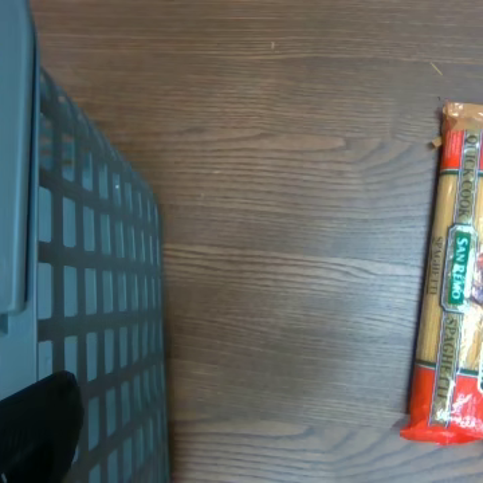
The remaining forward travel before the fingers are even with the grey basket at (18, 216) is 0.081 m.
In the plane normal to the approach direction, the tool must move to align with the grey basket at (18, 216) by 0.109 m left and 0.009 m up.
